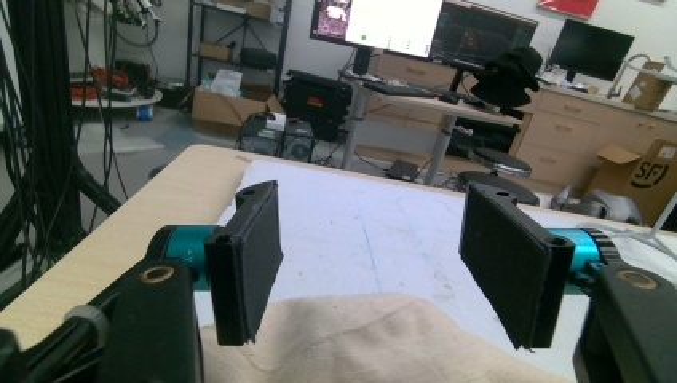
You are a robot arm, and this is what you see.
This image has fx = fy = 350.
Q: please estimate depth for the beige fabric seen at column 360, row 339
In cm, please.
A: 12.0cm
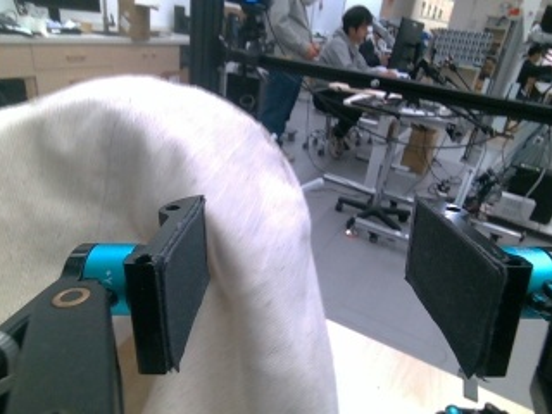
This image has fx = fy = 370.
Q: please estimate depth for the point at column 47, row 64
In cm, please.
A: 239.6cm
